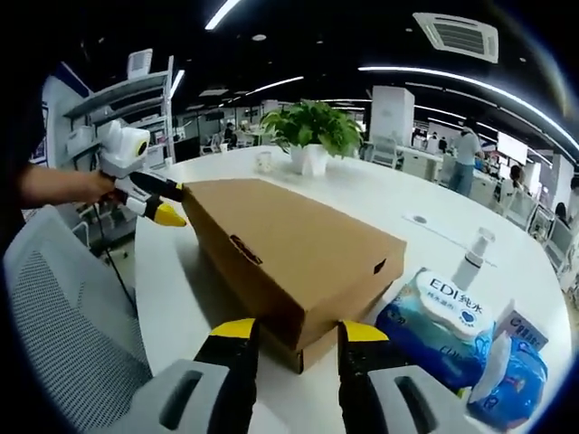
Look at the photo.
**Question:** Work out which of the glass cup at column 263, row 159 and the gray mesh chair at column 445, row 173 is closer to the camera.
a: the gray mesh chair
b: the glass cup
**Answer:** b

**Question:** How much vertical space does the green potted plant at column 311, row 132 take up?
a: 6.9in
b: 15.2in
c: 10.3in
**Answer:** c

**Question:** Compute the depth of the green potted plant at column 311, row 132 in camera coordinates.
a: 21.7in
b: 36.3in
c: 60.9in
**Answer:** a

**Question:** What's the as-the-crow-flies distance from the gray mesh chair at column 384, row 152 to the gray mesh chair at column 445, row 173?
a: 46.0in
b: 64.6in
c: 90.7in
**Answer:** a

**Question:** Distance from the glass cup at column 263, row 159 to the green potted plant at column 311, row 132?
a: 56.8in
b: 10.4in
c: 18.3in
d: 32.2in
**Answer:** b

